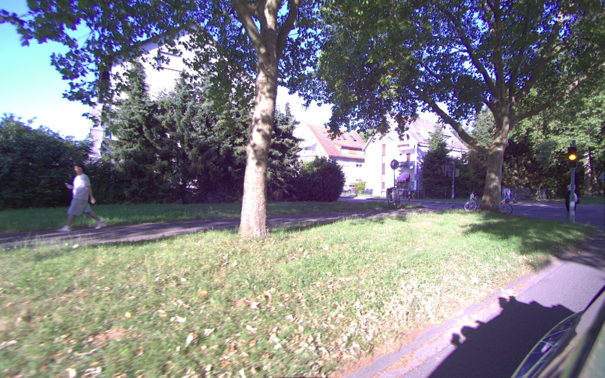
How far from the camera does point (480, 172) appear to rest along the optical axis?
4276 centimetres

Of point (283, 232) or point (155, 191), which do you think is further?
point (155, 191)

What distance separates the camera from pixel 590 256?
22.6 ft

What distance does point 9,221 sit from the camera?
8222 mm

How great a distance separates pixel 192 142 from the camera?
20.5m

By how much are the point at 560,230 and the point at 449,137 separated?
4123 cm

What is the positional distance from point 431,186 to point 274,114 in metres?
36.3

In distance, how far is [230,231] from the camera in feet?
25.1

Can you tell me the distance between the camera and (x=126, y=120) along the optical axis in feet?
61.8

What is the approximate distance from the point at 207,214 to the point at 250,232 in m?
5.16

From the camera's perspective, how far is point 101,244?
591 cm

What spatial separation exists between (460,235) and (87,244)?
8650mm

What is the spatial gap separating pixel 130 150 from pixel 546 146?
41921 mm

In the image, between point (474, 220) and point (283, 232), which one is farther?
point (474, 220)

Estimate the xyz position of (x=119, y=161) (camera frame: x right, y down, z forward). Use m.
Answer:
(-11.50, -1.48, 20.07)

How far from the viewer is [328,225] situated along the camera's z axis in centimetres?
918

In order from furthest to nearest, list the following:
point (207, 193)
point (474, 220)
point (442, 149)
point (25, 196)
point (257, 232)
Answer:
point (442, 149) → point (207, 193) → point (25, 196) → point (474, 220) → point (257, 232)

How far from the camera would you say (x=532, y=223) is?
35.8ft

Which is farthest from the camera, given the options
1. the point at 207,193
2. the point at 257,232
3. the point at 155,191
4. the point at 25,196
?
the point at 207,193

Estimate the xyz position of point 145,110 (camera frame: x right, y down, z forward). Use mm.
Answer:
(-9563, -4495, 19532)

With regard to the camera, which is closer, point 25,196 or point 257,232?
point 257,232

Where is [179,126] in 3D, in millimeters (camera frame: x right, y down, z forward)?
(-7548, -3582, 19828)

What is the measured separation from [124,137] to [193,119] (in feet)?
14.4
